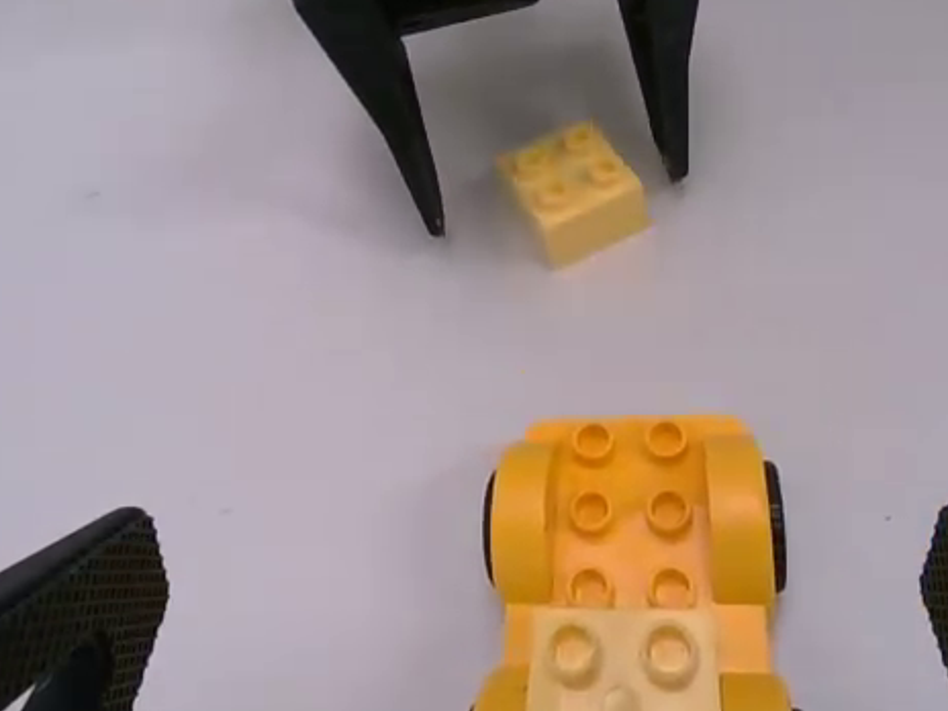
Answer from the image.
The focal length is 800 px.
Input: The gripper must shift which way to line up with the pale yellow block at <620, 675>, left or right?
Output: I'm going with right.
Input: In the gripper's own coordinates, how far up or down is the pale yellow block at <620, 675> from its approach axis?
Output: Move the gripper 4.7 cm down.
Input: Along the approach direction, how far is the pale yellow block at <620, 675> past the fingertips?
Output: 1.7 cm or so.
